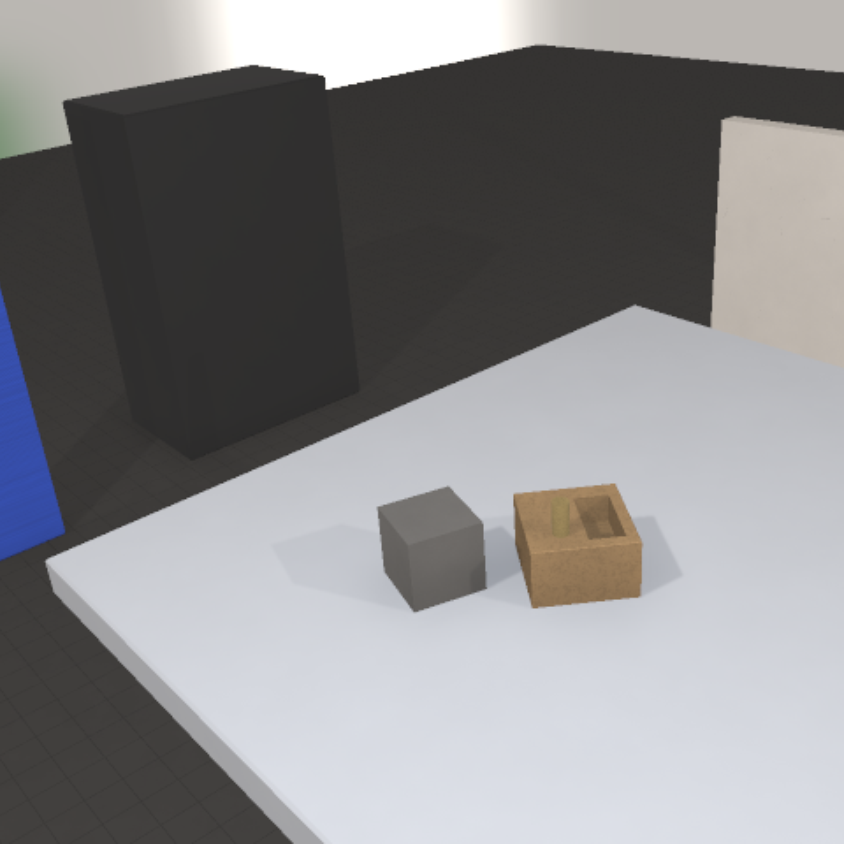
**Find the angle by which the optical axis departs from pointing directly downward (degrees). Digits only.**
63

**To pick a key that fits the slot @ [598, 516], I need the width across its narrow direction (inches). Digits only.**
0.9

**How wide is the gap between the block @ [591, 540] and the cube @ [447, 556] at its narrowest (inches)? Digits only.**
1.0

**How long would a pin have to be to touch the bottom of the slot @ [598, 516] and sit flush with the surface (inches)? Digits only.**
0.7

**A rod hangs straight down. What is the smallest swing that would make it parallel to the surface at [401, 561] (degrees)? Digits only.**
0

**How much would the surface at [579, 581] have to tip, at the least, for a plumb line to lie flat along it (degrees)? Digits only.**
0

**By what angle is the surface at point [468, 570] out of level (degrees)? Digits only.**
90

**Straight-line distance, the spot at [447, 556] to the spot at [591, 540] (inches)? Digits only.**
3.4

